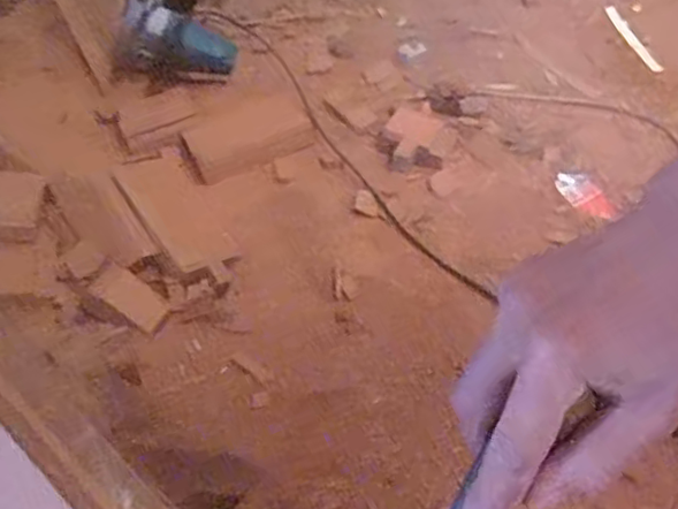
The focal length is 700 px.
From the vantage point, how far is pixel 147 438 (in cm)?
100.6

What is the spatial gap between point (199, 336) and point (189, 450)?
0.604ft

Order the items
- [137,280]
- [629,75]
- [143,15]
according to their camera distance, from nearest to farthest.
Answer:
1. [137,280]
2. [143,15]
3. [629,75]

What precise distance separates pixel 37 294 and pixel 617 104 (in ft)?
3.86

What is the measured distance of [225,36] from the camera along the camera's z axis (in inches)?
59.17

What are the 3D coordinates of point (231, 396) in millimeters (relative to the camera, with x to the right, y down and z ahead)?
(-163, 217, 1064)

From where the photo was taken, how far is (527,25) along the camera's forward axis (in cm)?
161.3

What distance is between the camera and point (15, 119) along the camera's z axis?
1.34 meters

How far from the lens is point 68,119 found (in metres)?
1.39

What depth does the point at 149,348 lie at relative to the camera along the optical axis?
108.4 centimetres

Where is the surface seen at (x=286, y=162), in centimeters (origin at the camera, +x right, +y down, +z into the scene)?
(-10.2, -17.6, 134.1)

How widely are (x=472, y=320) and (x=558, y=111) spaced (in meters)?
0.55

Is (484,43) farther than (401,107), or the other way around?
(484,43)

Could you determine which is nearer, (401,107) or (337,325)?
(337,325)

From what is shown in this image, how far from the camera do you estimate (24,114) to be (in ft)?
4.41

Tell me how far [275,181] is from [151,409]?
1.623 ft

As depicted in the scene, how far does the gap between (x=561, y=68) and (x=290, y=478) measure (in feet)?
3.49

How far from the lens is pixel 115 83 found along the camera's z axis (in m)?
1.41

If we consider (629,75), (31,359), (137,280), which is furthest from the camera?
(629,75)

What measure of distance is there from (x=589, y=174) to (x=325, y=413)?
0.67 m

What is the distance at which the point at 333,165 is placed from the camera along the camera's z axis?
1336mm

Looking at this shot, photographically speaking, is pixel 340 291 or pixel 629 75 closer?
pixel 340 291

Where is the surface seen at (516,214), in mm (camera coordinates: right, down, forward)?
(320, -72, 1259)
